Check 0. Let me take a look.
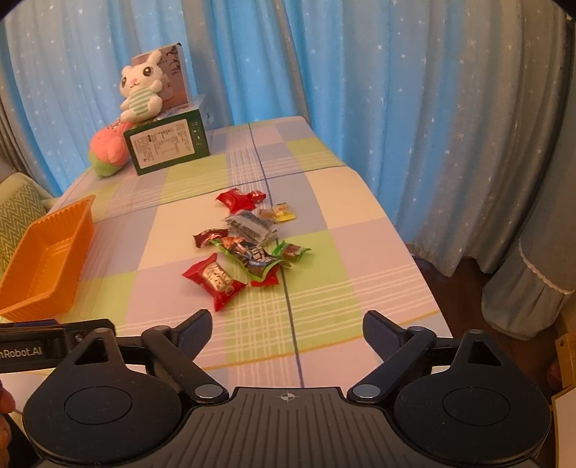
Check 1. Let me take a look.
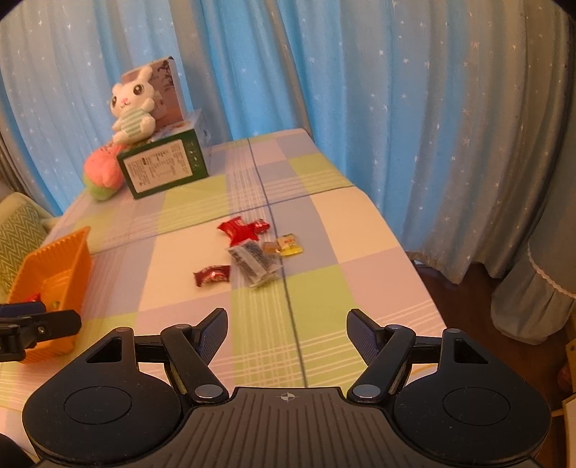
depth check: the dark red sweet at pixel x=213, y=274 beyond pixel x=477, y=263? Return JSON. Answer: {"answer": false}
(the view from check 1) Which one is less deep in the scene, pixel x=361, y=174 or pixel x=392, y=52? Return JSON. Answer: {"answer": "pixel x=392, y=52"}
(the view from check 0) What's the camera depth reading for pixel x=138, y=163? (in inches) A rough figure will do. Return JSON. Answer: {"answer_in": 23}
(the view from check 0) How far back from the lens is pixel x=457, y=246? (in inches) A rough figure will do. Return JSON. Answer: {"answer_in": 42}
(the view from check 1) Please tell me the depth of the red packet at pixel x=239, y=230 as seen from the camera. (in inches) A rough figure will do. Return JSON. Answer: {"answer_in": 16}
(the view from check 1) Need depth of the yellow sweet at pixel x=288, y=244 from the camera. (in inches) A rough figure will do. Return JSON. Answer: {"answer_in": 15}
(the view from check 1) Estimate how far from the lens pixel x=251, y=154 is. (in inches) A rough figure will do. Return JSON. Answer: {"answer_in": 26}
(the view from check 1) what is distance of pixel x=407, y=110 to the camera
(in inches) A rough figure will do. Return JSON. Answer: {"answer_in": 29}
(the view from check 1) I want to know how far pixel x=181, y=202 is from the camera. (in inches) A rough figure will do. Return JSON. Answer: {"answer_in": 21}
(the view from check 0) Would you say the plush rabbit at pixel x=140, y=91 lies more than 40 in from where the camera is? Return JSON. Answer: {"answer": false}
